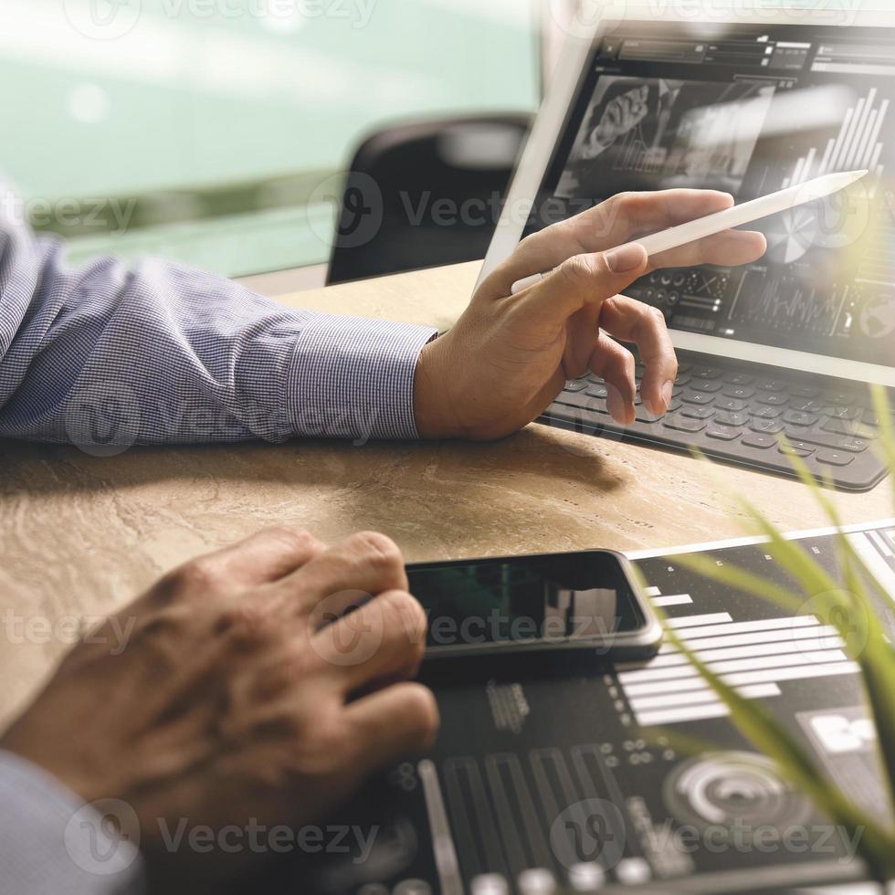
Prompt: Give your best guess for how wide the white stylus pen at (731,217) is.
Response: Best guess: 0.8 centimeters.

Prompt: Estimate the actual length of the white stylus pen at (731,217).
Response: 17.5 centimeters end to end.

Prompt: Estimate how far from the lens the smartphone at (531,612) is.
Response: The depth is 51.7 centimeters.

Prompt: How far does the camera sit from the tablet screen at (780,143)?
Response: The depth is 72.6 centimeters.

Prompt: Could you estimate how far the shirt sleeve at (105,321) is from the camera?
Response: That's 68.8 centimeters.

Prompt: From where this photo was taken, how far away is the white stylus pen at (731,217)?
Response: It's 62.4 centimeters away.

